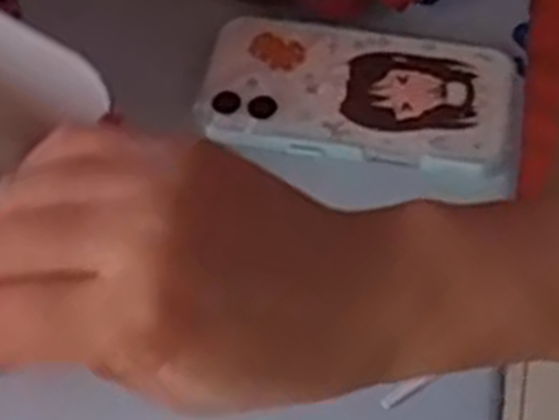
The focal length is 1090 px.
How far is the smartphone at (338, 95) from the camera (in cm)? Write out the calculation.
Opposite edges: (200, 87), (518, 132)
Actual span parallel to the image plane ≈ 15.8 cm
Apparent span = sqrt((518 - 200)^2 + (132 - 87)^2) = 321 px
Depth = focal length * actual span / apparent span = 1090 * 15.8 / 321 = 53.7 cm
